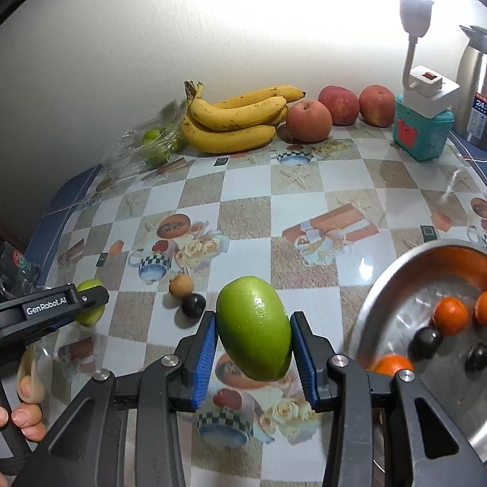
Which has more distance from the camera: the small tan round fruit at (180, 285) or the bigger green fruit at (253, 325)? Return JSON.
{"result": "small tan round fruit"}

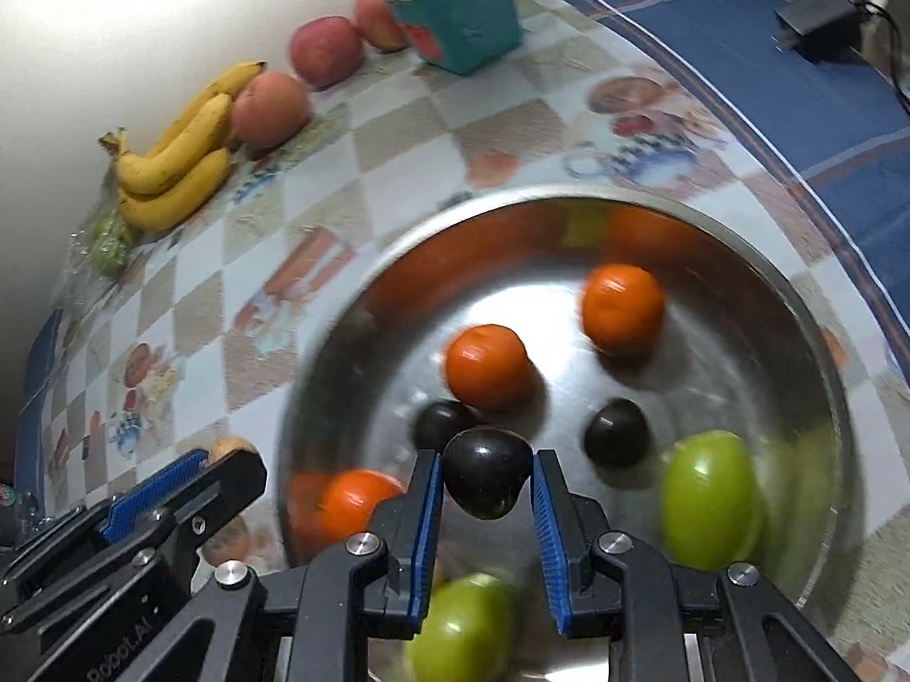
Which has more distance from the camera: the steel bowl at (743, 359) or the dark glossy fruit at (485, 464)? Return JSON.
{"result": "steel bowl"}

